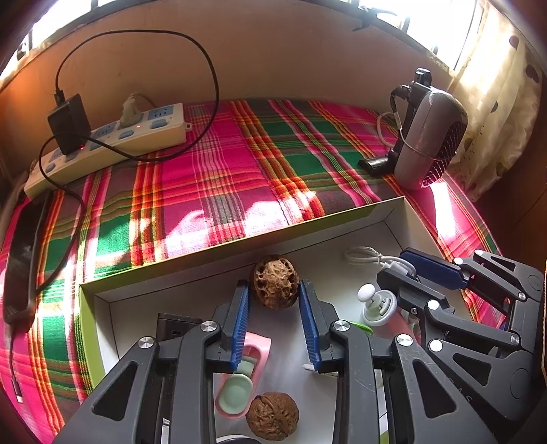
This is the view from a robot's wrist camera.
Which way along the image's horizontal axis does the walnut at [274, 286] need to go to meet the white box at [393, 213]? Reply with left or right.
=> right
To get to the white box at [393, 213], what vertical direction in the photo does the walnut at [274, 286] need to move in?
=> up
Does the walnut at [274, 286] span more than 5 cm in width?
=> No
